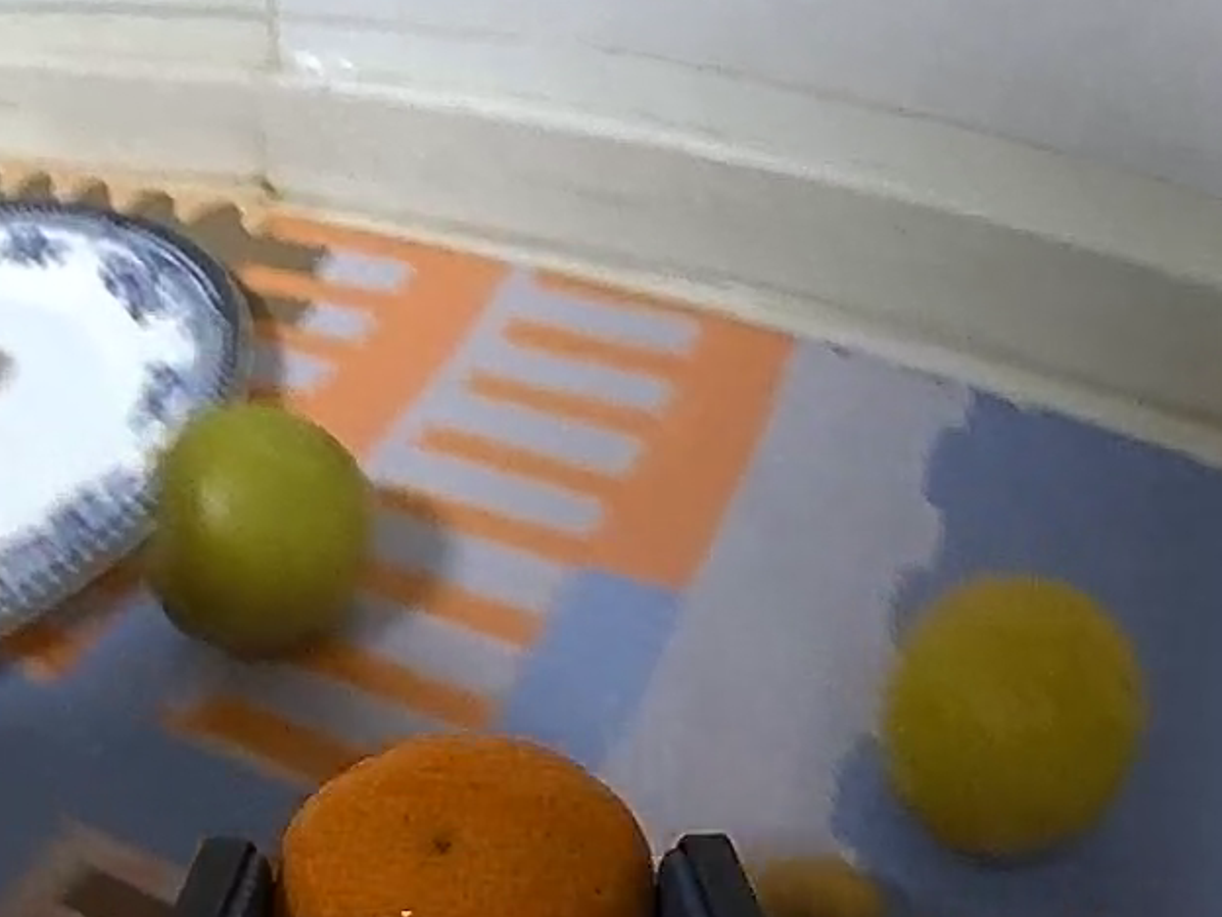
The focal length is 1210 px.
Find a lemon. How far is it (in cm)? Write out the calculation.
Pixel: (253, 561)
Edge pixels: (238, 653), (280, 409)
Size in pixels = √((280 - 238)² + (653 - 409)²) = 248 px
True size ≈ 4.8 cm
Depth = focal length × true size / size in pixels = 1210 × 4.8 / 248 = 23.4 cm
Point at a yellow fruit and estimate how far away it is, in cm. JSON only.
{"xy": [1015, 702], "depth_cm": 18.4}
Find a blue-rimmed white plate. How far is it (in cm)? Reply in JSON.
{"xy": [102, 332], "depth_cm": 33.0}
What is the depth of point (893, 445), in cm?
29.1
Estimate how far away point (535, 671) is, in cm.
24.4
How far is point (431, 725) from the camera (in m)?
0.234
